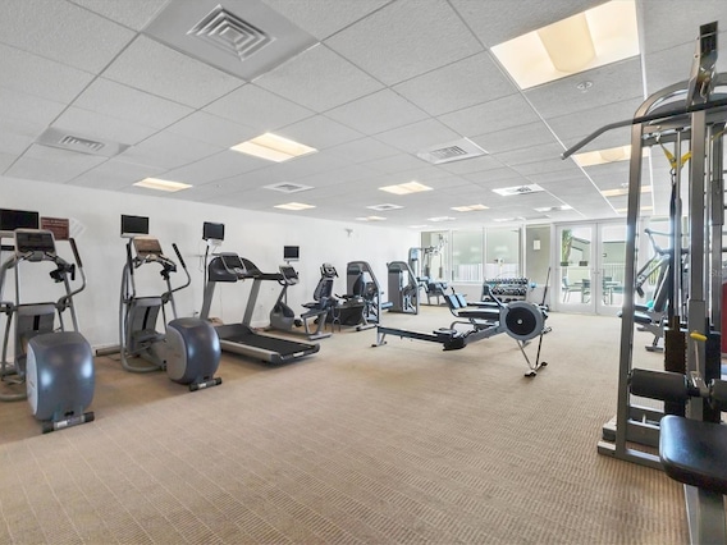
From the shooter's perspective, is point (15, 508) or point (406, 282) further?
point (406, 282)

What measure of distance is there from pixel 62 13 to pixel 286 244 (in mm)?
6657

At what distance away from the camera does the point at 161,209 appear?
6146 mm

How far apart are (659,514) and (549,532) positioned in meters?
0.63

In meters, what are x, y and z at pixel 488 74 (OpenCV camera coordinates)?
(0.79, -1.26, 2.42)

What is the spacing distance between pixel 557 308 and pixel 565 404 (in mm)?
7814

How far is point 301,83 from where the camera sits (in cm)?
245

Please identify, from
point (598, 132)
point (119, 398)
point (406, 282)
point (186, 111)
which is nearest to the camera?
point (598, 132)

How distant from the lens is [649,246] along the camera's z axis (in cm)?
944

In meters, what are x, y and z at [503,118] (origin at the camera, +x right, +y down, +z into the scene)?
(1.15, -1.27, 3.13)

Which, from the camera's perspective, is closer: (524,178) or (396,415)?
(396,415)

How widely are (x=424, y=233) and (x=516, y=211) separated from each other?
16.3ft

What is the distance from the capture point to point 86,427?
2.87 m

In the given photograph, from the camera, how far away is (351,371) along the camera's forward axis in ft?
14.7

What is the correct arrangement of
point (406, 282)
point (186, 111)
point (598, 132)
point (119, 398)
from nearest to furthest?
point (598, 132) → point (186, 111) → point (119, 398) → point (406, 282)

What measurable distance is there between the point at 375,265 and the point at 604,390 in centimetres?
761

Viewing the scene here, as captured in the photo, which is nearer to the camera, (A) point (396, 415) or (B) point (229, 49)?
(B) point (229, 49)

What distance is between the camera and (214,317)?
664 cm

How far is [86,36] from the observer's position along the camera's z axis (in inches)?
73.0

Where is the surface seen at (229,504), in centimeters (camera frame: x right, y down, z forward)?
(-72, 125, 196)

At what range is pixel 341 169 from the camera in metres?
4.65

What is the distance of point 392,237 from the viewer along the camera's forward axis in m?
11.8

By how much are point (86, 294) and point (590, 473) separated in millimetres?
6201
